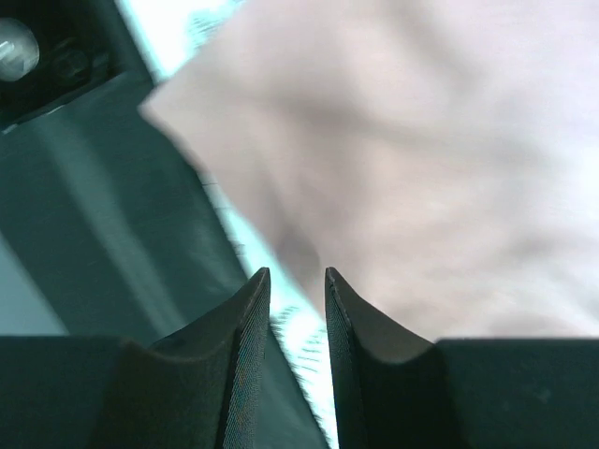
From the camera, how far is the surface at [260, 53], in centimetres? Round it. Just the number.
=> 13
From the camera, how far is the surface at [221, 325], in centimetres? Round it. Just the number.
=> 9
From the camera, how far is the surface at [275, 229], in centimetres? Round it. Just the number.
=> 16
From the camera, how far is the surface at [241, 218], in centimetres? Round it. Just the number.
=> 16
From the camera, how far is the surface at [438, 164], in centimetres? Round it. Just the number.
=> 14
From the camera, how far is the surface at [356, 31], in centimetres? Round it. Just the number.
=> 13
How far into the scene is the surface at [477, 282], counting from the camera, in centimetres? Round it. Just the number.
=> 16
